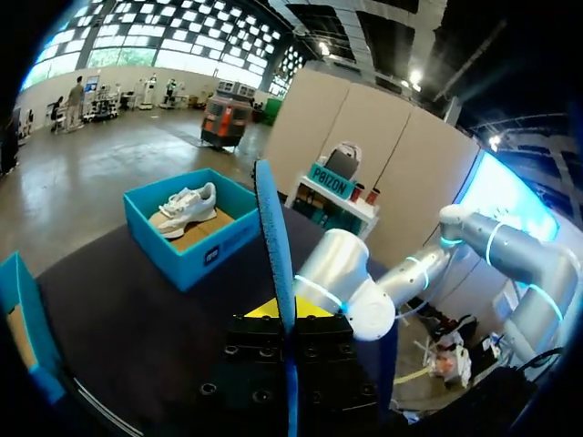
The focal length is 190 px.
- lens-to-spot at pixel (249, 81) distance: 6.2 m
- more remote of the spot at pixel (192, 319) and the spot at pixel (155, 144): the spot at pixel (155, 144)
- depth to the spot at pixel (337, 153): 1.6 m
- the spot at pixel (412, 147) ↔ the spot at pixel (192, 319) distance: 2.1 m
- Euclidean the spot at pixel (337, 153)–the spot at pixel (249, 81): 7.3 m
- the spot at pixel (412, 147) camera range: 1.5 m
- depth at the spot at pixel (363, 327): 0.3 m
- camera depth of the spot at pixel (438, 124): 1.3 m
